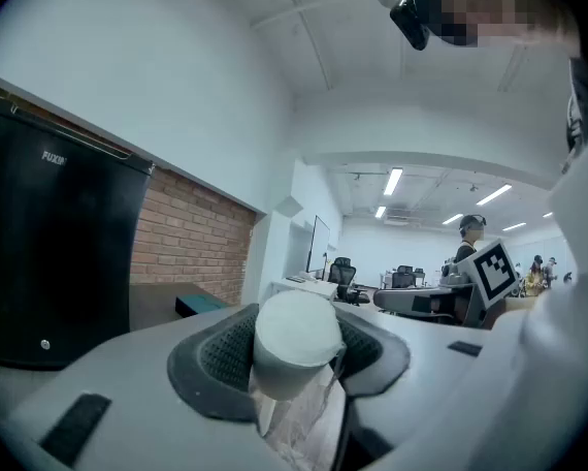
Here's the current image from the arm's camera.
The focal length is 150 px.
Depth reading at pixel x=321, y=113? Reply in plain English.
Close to 1559mm.
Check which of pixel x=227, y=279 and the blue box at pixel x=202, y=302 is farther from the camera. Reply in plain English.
Pixel x=227, y=279 is the more distant one.
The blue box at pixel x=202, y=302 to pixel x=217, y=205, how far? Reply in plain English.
It's about 753mm.
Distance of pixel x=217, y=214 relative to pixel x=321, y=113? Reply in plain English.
My estimate is 1670mm.
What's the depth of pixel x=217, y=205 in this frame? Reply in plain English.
That's 1095mm.
